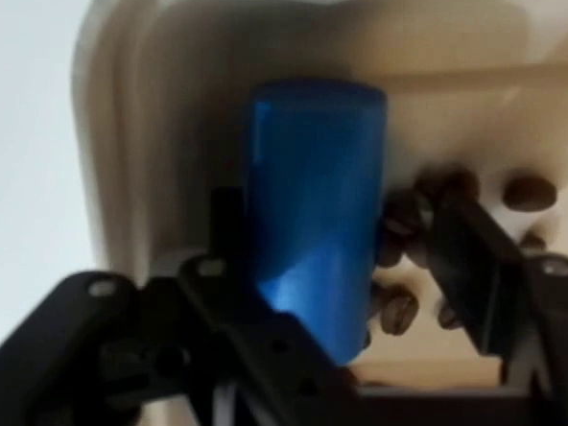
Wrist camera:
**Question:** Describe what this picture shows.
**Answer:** A blurry close-up shows black gripper fingers reaching into a pale container with a smooth blue object and some dark brown beans in it.

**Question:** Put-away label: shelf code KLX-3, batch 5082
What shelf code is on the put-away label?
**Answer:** KLX-3

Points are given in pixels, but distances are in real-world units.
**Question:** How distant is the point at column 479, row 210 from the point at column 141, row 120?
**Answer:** 7.8 cm

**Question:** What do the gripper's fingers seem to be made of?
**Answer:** They look like they are made of hard plastic.

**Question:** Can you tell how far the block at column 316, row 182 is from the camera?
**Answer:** 14.4 cm

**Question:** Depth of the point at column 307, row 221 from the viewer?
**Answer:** 14.7 cm

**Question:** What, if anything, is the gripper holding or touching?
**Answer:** Its fingers are open on either side of a blue object, and it isn't clear whether they are touching it.

